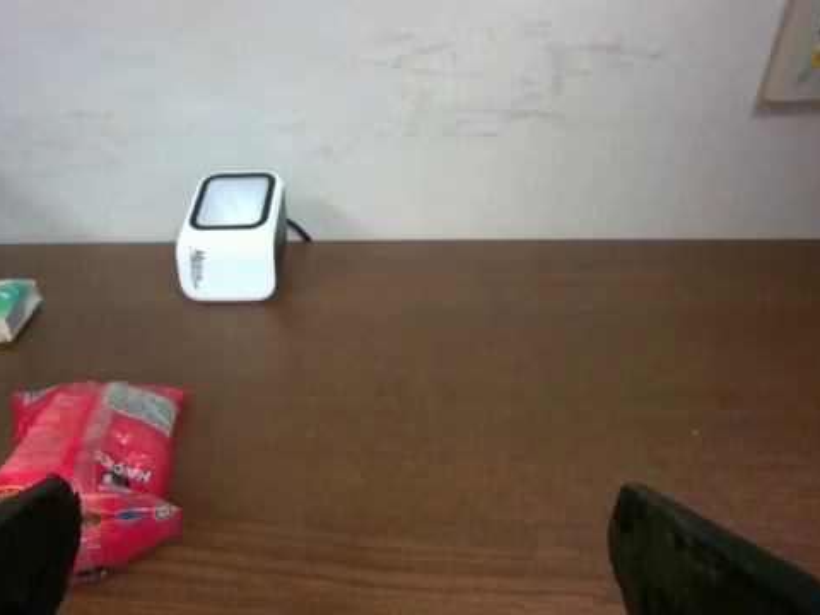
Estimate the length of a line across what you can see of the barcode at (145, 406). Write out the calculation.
Real size ≈ 4.5 cm
Opposite edges: (107, 388), (173, 420)
Size in pixels = sqrt((173 - 107)^2 + (420 - 388)^2) = 73 px
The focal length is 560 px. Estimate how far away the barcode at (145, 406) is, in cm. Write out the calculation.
Depth = focal length * real size / size in pixels = 560 * 4.5 / 73 = 34.5 cm
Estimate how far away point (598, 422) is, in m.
0.35
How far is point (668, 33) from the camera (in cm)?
50.5
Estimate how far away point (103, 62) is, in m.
0.57
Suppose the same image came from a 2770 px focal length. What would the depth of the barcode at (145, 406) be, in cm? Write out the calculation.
Depth = focal length * real size / size in pixels = 2770 * 4.5 / 73 = 170.8 cm
